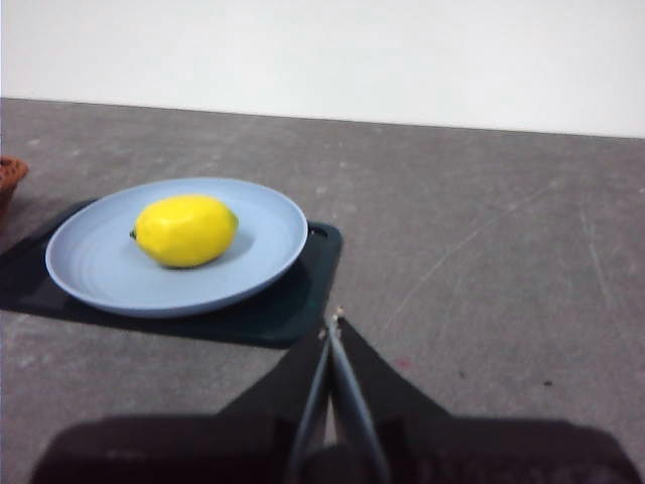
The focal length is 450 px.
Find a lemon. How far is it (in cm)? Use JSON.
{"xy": [186, 230], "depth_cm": 33.4}
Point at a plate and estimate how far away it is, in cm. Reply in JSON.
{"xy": [92, 273], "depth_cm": 35.1}
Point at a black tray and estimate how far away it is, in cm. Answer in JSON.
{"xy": [293, 304], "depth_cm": 33.4}
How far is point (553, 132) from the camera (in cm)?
72.4
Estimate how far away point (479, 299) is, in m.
0.354
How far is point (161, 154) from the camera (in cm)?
59.9
